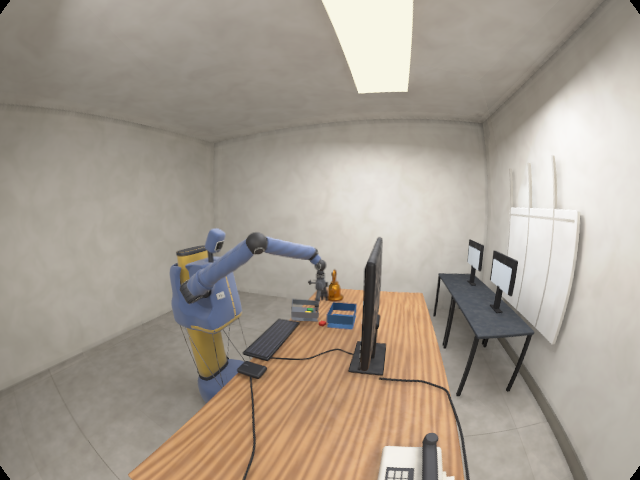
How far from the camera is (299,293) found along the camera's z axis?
3928 mm

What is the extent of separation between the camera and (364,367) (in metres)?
0.817

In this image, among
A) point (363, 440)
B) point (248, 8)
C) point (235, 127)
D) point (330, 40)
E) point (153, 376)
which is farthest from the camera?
point (235, 127)

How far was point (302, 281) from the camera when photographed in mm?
3879

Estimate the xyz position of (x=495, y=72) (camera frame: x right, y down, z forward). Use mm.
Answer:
(1656, -1581, 1381)

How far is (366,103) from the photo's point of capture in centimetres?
262.4

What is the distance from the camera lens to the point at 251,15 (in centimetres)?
102.1

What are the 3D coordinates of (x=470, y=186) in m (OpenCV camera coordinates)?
(2.199, -0.782, 2.905)

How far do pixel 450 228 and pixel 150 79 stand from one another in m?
4.125

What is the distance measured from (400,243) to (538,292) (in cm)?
209.7

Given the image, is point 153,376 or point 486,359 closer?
point 153,376

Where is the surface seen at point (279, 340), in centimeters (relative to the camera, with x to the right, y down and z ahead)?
(-24.6, 61.1, 133.2)

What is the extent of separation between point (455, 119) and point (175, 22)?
353.8cm

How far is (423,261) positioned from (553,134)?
248.3 cm

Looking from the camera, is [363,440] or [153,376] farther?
[153,376]

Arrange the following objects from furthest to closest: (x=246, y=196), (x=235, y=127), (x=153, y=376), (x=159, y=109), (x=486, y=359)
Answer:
(x=246, y=196), (x=235, y=127), (x=159, y=109), (x=486, y=359), (x=153, y=376)

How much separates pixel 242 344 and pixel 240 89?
2901 millimetres

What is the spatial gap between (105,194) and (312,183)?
3029 millimetres

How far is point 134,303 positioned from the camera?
2529 mm

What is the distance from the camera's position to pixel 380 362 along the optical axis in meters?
1.097

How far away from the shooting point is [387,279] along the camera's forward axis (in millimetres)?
3462

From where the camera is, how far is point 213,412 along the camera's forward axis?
73.0 cm

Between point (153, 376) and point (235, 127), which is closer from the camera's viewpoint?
point (153, 376)
